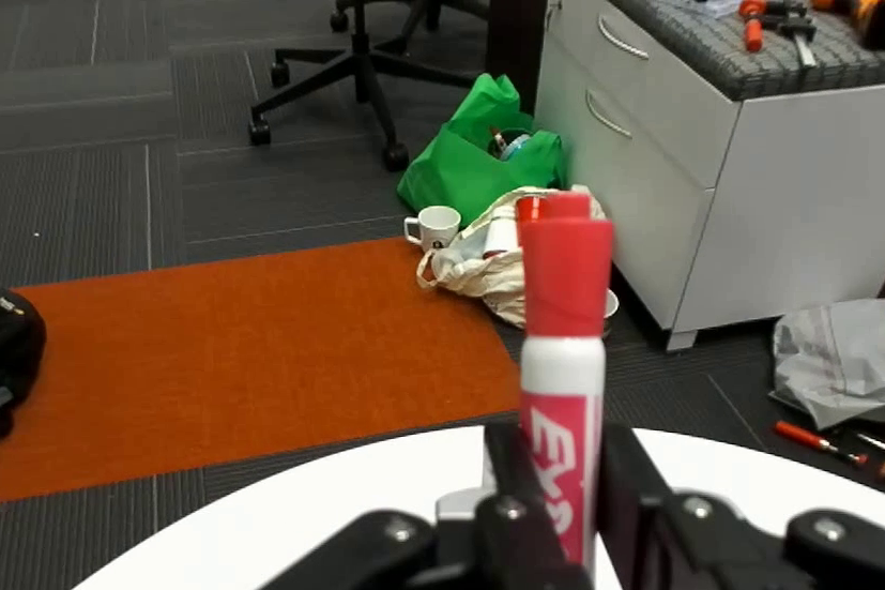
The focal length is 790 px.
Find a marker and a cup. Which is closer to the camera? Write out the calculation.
Marker: pixel (565, 239), depth ≈ 15.0 cm
Cup: pixel (437, 221), depth ≈ 171.3 cm
Depths: 15.0 < 171.3
Answer: marker
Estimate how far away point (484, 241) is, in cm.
163.6
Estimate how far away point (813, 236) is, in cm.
139.0
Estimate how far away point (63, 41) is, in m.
2.613
